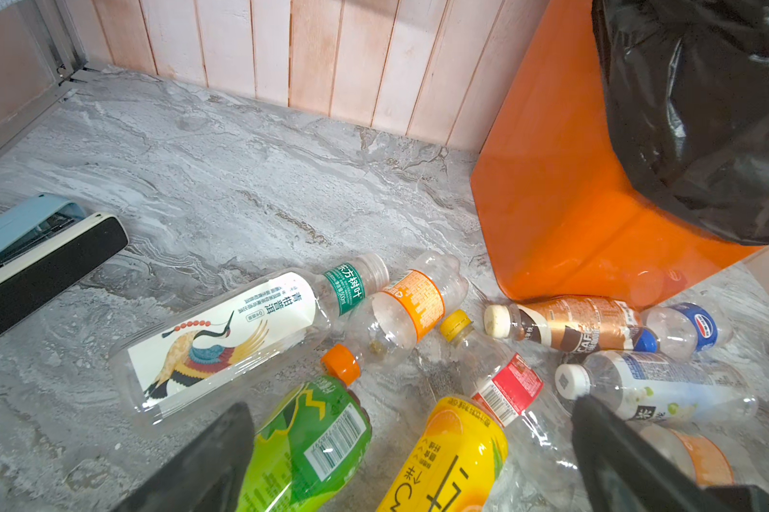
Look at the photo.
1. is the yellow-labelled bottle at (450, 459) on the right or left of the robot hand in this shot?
right
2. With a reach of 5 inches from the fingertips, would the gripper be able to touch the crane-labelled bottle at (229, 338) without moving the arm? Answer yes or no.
no
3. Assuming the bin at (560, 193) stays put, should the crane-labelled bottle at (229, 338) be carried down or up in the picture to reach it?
up
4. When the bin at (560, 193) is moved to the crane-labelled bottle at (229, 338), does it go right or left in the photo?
left
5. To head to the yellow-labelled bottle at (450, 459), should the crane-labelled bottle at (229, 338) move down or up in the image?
down
